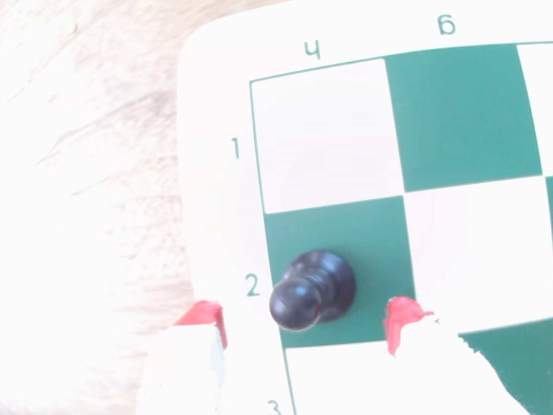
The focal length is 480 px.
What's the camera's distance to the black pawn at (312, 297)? 0.098 metres.
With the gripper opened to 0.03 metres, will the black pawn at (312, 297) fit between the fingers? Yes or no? Yes.
